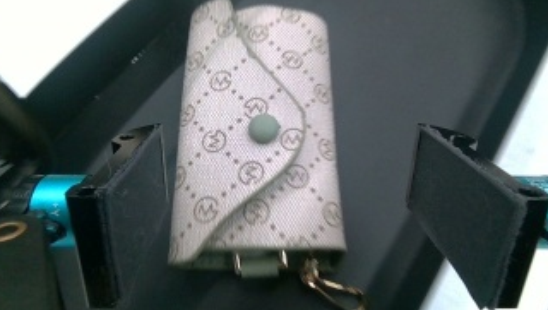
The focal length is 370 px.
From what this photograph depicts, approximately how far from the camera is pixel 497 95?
17.3cm

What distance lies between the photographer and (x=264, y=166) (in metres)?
0.120

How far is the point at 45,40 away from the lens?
0.645 feet

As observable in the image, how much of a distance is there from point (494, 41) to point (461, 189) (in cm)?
13.5

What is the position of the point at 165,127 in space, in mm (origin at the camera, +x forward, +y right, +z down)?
(164, -49, -12)

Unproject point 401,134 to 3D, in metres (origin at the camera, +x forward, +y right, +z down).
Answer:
(0.165, 0.055, -0.009)

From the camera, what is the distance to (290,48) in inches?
5.64

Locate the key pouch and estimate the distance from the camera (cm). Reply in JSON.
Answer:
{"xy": [256, 141], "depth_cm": 12.3}

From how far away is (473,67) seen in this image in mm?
179

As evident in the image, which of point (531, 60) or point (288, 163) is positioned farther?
point (531, 60)

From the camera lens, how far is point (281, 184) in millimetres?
123

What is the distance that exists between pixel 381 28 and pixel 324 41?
0.050 meters

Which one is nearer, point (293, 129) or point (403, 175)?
point (293, 129)

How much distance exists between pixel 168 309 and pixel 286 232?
2.18 inches

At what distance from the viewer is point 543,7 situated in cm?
17.8

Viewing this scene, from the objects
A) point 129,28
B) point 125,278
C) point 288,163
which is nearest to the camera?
point 125,278

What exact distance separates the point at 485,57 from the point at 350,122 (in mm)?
76

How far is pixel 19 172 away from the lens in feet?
0.301
